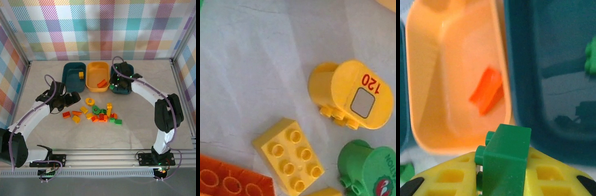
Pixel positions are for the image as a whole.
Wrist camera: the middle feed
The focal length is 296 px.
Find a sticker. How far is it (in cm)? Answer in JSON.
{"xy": [382, 188], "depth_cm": 23.1}
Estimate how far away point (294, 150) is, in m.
0.21
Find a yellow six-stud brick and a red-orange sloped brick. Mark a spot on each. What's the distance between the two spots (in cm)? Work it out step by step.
Yellow six-stud brick: at (290, 156), depth ≈ 20.7 cm
Red-orange sloped brick: at (228, 190), depth ≈ 19.1 cm
Offset across the image ≈ 4.4 cm
Depth offset = 20.7 - 19.1 = 1.6 cm
Straight-line distance = √(offset across the image² + depth offset²) = √(4.4² + 1.6²) = 4.7 cm
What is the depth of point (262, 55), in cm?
21.4
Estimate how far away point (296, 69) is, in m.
0.23
